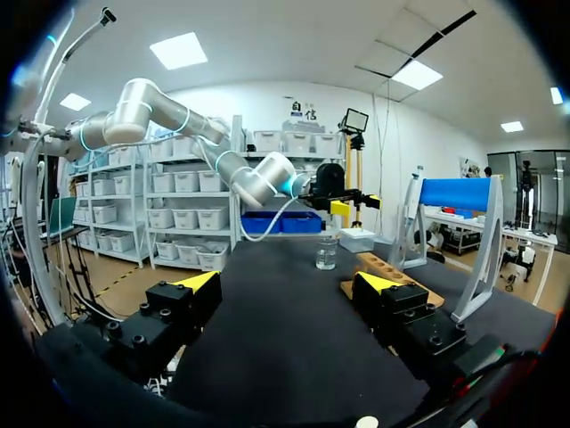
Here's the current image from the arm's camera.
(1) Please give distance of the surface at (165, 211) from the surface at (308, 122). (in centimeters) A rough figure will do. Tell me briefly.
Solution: As the crow flies, the surface at (165, 211) to the surface at (308, 122) is 218 centimeters.
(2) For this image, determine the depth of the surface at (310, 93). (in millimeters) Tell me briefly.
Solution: Along the camera's viewing axis, the surface at (310, 93) is 2379 millimeters out.
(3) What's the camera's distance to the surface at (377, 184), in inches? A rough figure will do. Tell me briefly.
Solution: The distance between the lens and the surface at (377, 184) is 101 inches.
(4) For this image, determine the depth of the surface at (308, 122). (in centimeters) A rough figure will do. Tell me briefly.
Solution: The estimated depth of the surface at (308, 122) from the camera is 241 centimeters.
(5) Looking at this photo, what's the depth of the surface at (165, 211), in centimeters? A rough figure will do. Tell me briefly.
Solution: The surface at (165, 211) has a depth from the camera of 183 centimeters.
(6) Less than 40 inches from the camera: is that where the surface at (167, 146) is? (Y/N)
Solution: N
